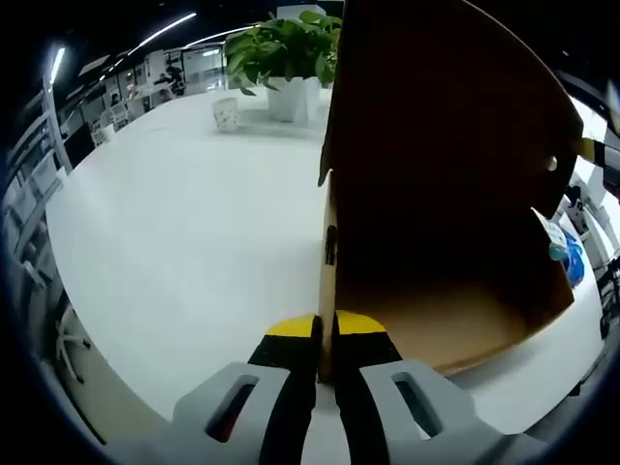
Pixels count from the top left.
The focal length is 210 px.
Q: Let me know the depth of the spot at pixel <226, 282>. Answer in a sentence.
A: The z-distance from the camera to the spot at pixel <226, 282> is 189 mm.
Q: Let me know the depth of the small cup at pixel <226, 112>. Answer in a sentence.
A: The z-distance from the camera to the small cup at pixel <226, 112> is 414 mm.
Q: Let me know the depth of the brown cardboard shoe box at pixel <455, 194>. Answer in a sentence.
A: The z-distance from the camera to the brown cardboard shoe box at pixel <455, 194> is 165 mm.
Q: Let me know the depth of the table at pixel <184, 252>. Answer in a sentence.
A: The z-distance from the camera to the table at pixel <184, 252> is 208 mm.
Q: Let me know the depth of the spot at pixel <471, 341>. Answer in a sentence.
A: The z-distance from the camera to the spot at pixel <471, 341> is 142 mm.
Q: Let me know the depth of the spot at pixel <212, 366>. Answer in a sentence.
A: The z-distance from the camera to the spot at pixel <212, 366> is 130 mm.
